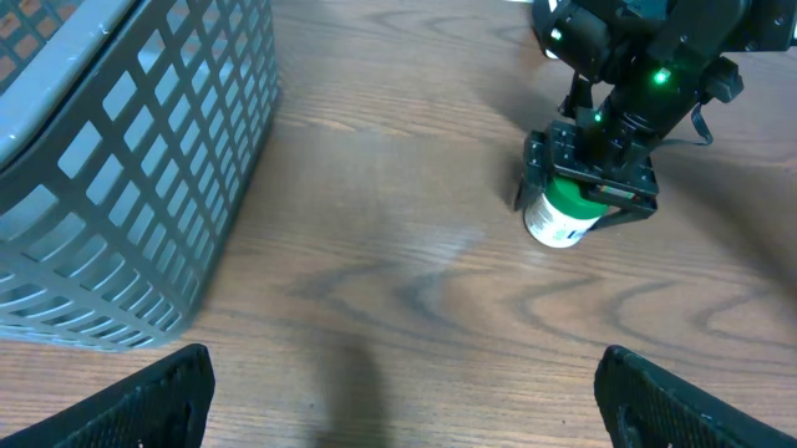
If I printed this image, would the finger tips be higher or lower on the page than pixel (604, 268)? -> Lower.
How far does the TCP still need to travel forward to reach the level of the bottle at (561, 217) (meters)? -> 0.287 m.
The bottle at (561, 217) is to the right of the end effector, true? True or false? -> True.
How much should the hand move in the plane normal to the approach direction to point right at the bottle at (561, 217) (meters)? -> Right 0.155 m, down 0.095 m.
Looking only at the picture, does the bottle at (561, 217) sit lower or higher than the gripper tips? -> Higher.
